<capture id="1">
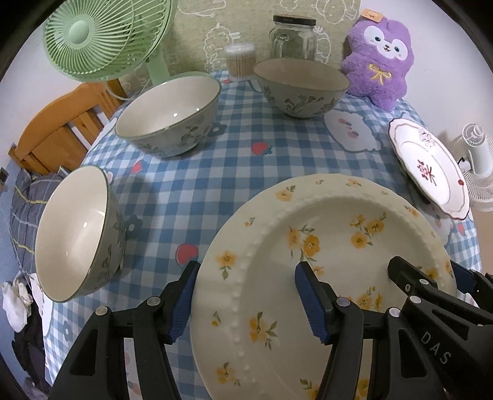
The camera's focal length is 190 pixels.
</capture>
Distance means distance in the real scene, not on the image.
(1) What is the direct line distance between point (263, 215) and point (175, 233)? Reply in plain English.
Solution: About 9.8 cm apart.
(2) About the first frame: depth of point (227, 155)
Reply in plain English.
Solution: Its depth is about 21.1 cm.
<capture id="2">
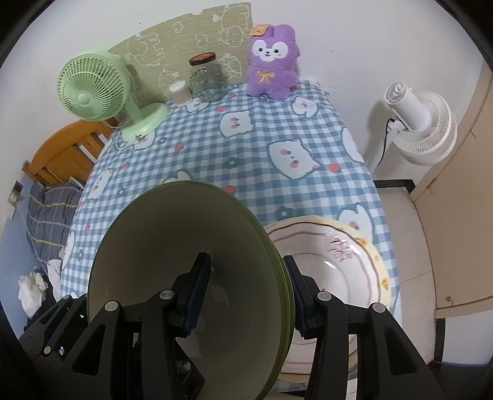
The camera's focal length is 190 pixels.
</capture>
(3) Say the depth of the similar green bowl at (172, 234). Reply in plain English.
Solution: 11.4 cm.
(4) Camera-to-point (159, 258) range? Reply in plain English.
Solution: 12.0 cm from the camera.
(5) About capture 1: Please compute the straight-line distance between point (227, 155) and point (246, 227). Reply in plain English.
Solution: Around 12.4 cm, point to point.
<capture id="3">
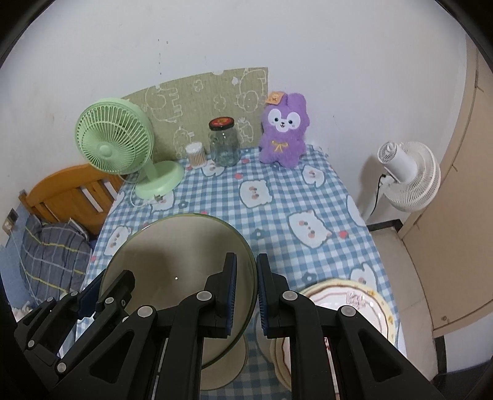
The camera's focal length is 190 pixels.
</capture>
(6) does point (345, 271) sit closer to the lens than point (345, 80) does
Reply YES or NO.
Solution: YES.
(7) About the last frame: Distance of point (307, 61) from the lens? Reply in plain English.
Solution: Close to 40.2 cm.
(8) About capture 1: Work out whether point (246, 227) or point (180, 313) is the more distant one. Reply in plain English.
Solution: I think point (246, 227).
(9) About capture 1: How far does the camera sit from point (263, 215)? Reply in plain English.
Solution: It's roughly 11.9 cm from the lens.
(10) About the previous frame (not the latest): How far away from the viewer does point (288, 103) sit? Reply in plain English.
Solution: It's roughly 40.8 cm from the lens.
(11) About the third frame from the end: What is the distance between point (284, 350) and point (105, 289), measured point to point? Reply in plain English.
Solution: 18.3 cm or so.
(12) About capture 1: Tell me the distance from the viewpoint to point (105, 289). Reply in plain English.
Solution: Approximately 14.8 cm.
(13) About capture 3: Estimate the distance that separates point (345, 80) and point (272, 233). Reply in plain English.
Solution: Estimated: 53.7 cm.
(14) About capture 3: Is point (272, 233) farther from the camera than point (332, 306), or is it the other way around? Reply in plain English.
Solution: My answer is point (272, 233).
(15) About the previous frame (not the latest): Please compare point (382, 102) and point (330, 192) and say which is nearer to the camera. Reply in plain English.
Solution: Point (330, 192) is nearer the lens.
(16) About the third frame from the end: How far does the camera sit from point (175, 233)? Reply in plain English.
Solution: Depth: 17.3 cm.
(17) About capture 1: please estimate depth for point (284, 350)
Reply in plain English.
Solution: Around 9.8 cm.
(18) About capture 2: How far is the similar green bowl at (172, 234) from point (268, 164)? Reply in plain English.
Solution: Around 25.5 cm, point to point.
